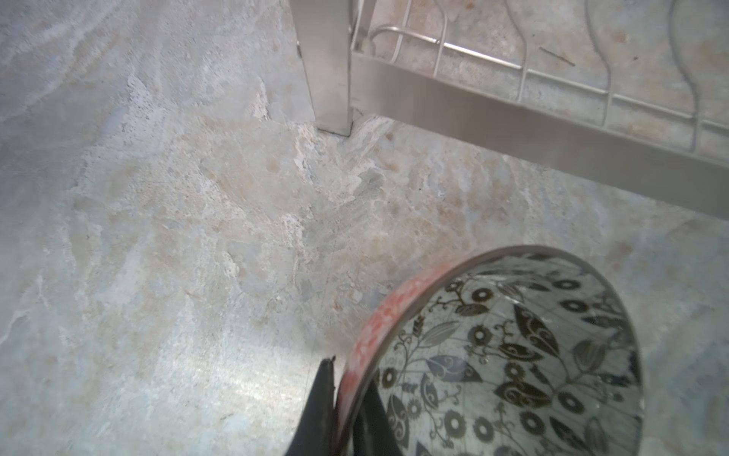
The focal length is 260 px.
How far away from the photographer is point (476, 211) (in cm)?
14.8

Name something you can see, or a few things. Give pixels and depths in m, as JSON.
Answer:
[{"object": "coral bowl", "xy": [513, 355], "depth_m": 0.111}]

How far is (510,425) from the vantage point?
0.113 metres

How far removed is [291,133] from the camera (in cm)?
15.3

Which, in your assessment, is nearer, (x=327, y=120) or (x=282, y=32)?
(x=327, y=120)

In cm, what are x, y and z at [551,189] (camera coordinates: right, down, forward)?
(12.1, -2.1, 14.9)

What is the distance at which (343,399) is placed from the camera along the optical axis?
0.075 m

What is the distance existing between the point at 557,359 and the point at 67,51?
12.06 inches

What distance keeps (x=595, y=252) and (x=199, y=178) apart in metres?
0.233

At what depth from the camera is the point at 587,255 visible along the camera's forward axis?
145 mm

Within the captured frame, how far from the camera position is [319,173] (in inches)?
5.94

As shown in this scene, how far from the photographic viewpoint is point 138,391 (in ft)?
0.464

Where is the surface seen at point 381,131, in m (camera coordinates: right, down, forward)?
(0.022, -0.054, 0.153)

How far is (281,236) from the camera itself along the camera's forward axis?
0.148 metres

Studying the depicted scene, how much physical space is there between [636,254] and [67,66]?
0.355 m

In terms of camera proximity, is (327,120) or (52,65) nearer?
(327,120)

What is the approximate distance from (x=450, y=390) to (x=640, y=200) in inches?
5.95
